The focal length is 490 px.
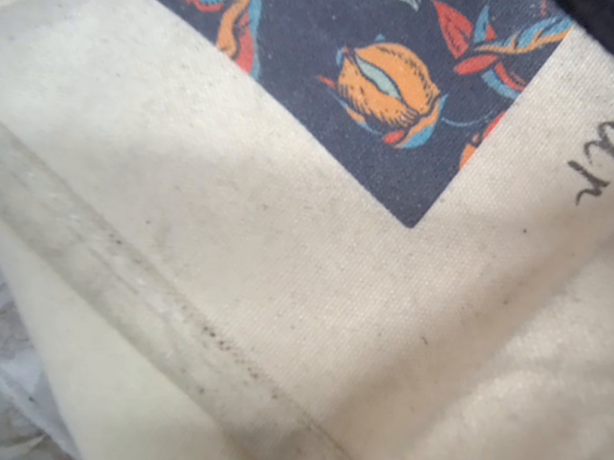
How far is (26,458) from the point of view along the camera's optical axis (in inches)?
7.50

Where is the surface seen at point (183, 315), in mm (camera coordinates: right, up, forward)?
(-26, -18, 112)

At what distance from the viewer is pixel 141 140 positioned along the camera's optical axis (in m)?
0.123

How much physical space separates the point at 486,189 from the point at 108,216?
94 mm

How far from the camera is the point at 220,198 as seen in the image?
122mm

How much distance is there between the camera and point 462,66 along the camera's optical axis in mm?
142

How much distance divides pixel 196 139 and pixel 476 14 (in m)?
0.091

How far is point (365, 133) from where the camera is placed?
134 mm

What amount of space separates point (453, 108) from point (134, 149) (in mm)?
84

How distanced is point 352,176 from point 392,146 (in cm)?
1.4

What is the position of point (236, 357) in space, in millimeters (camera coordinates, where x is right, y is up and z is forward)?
(-15, -27, 110)

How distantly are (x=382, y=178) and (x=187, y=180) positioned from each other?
0.049 meters

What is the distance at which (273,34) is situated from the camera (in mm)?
138

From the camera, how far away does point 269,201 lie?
124mm

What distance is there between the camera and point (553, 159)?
13.0 cm

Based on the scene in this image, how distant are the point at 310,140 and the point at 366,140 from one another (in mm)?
15

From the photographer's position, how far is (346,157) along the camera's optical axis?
0.431ft

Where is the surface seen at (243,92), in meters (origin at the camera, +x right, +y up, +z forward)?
(-0.015, 0.033, 0.132)
